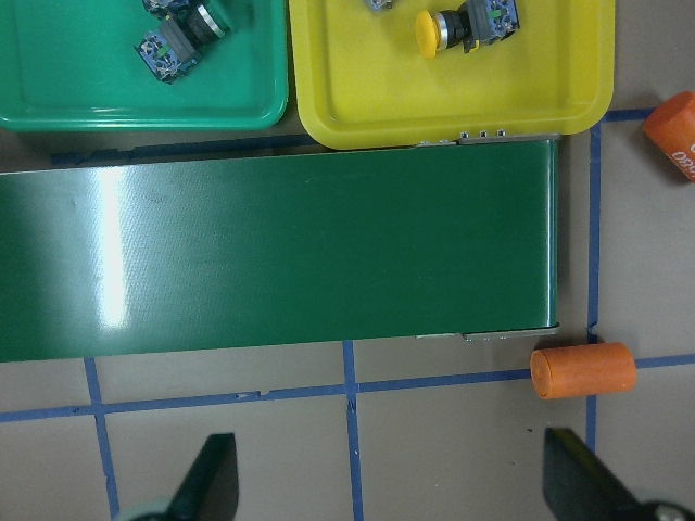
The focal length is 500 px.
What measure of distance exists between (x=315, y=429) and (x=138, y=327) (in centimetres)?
20.1

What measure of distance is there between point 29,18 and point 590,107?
0.48 m

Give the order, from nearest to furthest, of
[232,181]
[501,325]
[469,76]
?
1. [232,181]
2. [501,325]
3. [469,76]

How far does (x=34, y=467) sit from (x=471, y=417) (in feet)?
1.43

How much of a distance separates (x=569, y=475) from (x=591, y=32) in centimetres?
41.0

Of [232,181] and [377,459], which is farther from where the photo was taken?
[377,459]

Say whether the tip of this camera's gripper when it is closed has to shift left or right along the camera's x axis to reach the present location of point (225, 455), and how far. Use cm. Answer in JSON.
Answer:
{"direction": "left", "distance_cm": 4.5}

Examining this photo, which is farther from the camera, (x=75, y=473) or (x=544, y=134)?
(x=75, y=473)

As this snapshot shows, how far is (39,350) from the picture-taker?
0.40 metres

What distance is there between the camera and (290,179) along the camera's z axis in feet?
1.26

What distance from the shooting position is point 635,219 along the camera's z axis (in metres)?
0.47

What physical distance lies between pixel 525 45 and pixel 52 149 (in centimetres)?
42.3

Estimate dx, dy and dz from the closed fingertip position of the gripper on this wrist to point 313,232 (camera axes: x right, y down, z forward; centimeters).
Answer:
(-4.0, -8.1, 23.2)

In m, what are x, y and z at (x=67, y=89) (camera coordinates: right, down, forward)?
(-0.241, -0.149, 0.432)

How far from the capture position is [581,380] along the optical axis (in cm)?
45.5

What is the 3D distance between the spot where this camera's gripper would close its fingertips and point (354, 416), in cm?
34.9

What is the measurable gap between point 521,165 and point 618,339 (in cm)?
22.6

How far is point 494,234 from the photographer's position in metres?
0.40

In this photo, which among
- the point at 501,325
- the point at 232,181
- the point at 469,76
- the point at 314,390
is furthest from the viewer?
the point at 314,390

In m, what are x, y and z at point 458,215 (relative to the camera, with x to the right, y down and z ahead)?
(0.086, -0.037, 0.394)

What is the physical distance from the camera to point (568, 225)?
1.538 ft

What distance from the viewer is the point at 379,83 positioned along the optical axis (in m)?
0.44

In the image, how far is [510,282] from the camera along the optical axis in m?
0.40

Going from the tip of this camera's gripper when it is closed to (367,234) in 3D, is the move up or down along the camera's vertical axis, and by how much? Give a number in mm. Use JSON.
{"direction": "up", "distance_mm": 79}

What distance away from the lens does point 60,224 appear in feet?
1.26

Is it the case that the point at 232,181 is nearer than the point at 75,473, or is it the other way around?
the point at 232,181

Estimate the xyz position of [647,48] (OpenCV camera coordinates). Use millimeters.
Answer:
(263, -189, 442)
